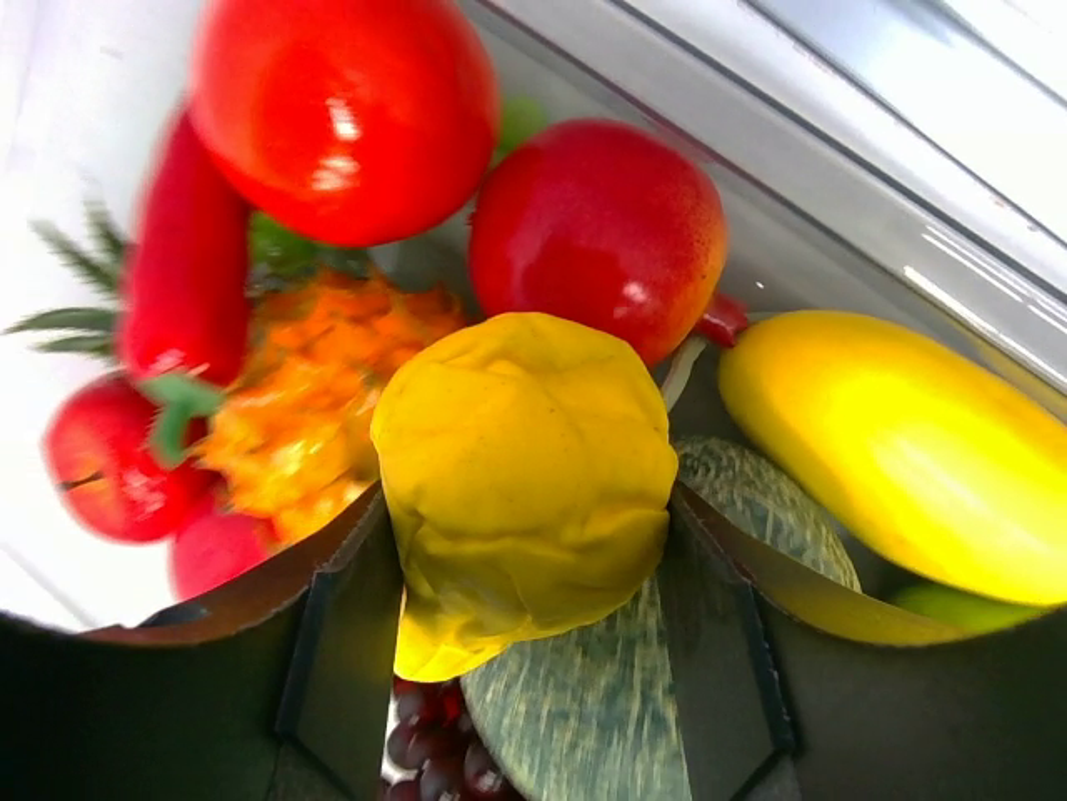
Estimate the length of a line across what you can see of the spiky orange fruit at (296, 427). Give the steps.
Physical span ~ 8.3 cm
Opposite edges: (248, 512), (382, 277)
Span in pixels = sqrt((382 - 248)**2 + (512 - 277)**2) = 271 px
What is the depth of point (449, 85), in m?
0.16
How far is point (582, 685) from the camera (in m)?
0.15
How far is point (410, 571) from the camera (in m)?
0.12
